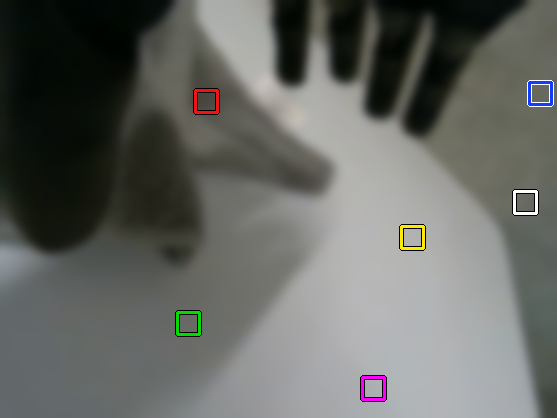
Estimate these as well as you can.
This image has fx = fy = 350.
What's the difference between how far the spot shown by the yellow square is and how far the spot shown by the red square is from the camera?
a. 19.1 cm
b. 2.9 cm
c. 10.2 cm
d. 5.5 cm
c. 10.2 cm
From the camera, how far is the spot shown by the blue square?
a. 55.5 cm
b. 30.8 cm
a. 55.5 cm
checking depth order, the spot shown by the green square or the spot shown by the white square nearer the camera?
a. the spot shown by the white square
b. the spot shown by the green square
b. the spot shown by the green square
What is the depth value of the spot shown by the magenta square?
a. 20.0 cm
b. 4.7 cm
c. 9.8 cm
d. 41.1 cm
a. 20.0 cm
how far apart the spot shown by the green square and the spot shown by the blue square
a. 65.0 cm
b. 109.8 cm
a. 65.0 cm
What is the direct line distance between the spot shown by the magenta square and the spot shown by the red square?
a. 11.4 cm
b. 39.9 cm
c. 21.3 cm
c. 21.3 cm
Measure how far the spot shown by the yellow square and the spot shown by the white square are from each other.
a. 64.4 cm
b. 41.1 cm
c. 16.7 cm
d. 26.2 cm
b. 41.1 cm
